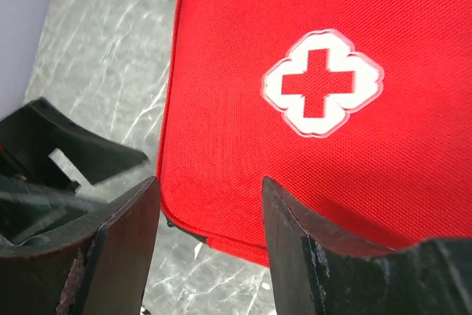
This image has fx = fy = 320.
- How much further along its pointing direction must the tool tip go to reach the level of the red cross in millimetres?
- The approach-axis offset between the TCP and the red cross is 63 millimeters.
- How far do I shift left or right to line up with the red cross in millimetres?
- The lateral shift required before the jaws line up with the red cross is 60 millimeters to the right.
